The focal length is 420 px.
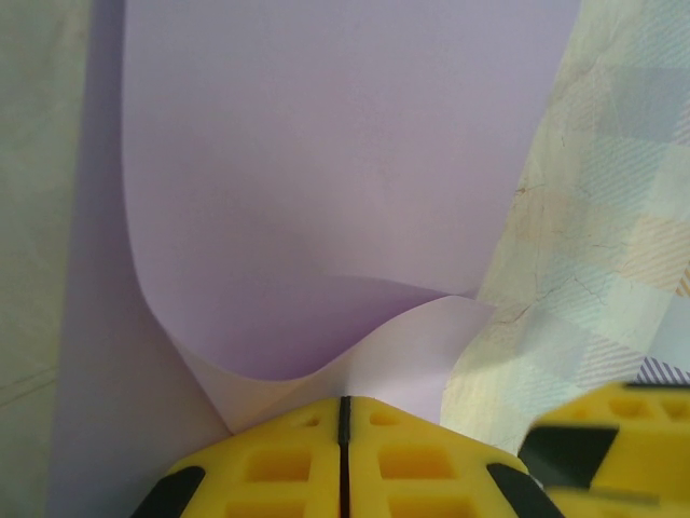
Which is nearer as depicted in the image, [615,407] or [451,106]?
[451,106]

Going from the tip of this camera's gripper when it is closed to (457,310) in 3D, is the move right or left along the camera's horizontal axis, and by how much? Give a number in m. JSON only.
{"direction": "right", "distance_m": 0.032}

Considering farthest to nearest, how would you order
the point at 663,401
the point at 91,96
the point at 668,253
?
1. the point at 668,253
2. the point at 663,401
3. the point at 91,96

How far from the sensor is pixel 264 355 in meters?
0.074

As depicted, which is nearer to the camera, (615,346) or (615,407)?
(615,407)

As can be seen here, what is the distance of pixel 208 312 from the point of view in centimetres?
6.2

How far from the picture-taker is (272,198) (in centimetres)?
6.3

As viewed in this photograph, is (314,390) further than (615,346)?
No

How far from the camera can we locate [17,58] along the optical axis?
39mm

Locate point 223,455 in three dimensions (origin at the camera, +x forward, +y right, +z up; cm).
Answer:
(6.7, -1.8, -3.1)

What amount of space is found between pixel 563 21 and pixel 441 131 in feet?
0.166

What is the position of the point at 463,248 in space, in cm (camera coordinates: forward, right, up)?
(10.7, 3.1, 0.3)

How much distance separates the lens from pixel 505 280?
13.3 centimetres

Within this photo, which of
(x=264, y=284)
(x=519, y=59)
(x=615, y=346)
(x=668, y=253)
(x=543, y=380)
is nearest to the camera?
(x=264, y=284)

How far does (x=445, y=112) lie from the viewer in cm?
8.4

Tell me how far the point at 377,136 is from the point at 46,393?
6.1cm

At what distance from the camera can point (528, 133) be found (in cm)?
11.0

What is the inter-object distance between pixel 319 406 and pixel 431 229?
45mm

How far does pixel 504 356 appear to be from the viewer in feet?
0.512

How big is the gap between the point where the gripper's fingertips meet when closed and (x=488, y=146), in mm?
71

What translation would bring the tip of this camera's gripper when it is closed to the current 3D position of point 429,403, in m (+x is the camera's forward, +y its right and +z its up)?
(0.032, 0.026, -0.007)

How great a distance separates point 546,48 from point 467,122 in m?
0.034

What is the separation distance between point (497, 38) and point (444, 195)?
0.111 ft

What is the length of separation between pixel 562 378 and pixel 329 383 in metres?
0.197

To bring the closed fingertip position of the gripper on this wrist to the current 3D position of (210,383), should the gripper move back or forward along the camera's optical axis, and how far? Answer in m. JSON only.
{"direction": "back", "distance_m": 0.025}

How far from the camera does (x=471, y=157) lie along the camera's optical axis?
0.096 m

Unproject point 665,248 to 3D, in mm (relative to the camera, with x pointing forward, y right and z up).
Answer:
(325, 253, 9)
